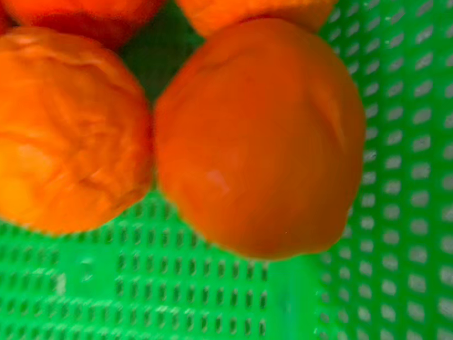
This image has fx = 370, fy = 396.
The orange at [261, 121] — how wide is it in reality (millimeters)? Approximately 65 millimeters.
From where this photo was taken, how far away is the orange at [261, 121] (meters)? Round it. 0.11 meters.
